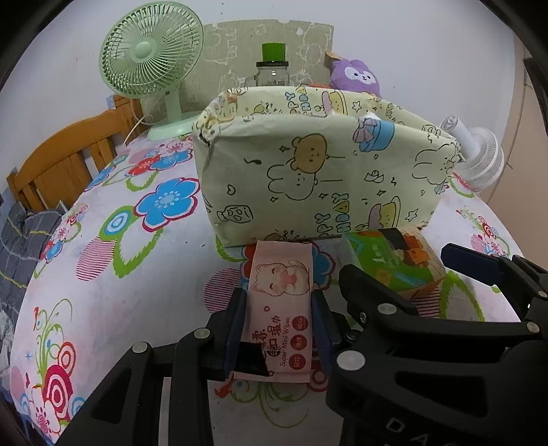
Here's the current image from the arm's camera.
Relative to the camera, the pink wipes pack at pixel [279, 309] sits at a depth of eleven centimetres.
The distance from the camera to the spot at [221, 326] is eight centimetres.
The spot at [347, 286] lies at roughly ten centimetres from the camera.
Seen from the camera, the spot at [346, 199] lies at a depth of thirteen centimetres.
